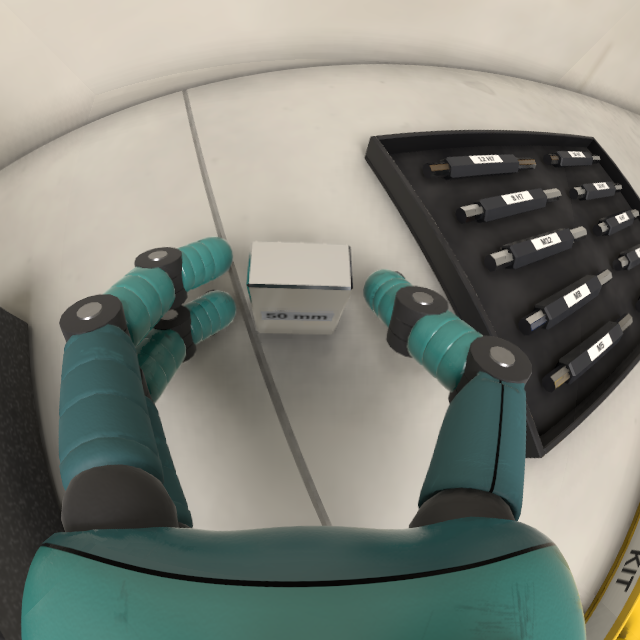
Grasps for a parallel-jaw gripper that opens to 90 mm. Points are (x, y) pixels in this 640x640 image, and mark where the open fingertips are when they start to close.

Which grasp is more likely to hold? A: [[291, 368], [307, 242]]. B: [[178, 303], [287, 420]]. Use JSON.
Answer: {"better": "A", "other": "misses"}

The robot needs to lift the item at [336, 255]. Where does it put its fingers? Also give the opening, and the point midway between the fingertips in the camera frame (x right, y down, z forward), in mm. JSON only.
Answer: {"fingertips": [[204, 317], [387, 290]], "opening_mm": 79, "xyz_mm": [-9, -7, 137]}

